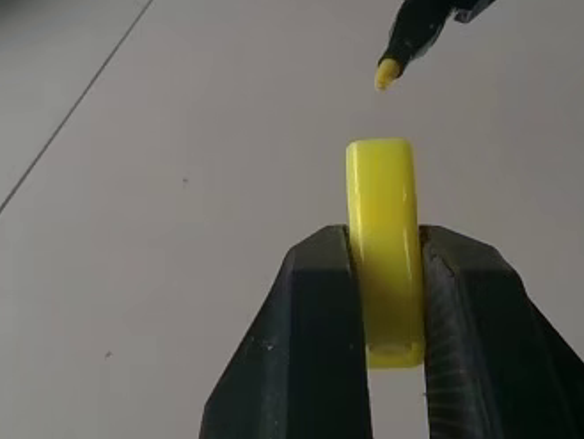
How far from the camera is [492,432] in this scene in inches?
2.39

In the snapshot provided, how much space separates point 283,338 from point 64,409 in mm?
156

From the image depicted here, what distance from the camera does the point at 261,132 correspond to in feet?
0.98

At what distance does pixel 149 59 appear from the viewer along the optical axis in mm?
354

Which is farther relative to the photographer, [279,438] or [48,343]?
[48,343]

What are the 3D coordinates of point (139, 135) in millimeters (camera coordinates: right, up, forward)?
(-65, 36, 303)

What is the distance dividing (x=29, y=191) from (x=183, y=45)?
0.12 metres

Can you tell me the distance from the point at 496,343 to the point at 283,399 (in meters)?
0.02

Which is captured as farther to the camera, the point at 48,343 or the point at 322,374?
the point at 48,343

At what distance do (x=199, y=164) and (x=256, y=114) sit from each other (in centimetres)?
4.1

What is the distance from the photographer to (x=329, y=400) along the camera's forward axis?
63 millimetres

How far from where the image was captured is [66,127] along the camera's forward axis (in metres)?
0.31

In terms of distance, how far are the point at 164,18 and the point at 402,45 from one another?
11.34 inches

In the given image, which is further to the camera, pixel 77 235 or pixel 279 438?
pixel 77 235

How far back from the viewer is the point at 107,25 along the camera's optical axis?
0.38m

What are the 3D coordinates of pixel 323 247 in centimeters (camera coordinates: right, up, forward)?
(0.4, -0.4, 8.9)

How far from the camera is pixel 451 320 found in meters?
0.07

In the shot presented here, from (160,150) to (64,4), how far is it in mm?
162

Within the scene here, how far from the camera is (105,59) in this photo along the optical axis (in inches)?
13.99

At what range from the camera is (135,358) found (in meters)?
0.22

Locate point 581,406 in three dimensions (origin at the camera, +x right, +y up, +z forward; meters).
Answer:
(0.027, -0.017, 0.064)
